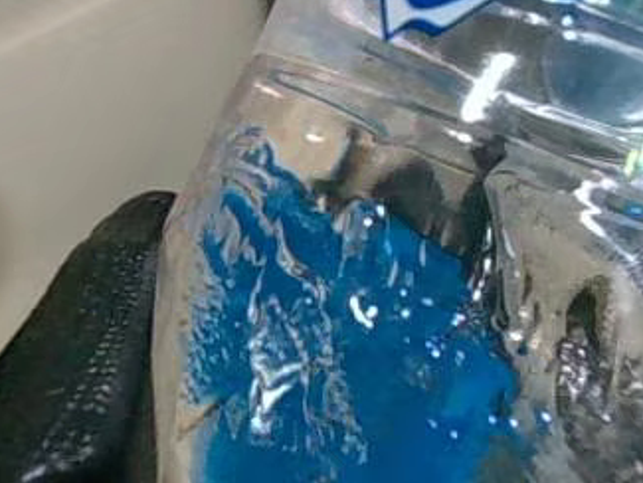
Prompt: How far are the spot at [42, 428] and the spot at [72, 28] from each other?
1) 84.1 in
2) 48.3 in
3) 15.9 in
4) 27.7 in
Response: 3) 15.9 in

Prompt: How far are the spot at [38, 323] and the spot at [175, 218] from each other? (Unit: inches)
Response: 0.6 in.

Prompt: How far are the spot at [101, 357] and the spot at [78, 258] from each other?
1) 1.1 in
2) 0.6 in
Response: 2) 0.6 in

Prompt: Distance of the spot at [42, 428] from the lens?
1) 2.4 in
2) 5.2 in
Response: 1) 2.4 in

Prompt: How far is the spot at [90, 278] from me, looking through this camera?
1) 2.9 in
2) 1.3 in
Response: 1) 2.9 in

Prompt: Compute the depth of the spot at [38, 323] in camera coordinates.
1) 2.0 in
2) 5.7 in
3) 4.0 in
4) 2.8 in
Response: 4) 2.8 in

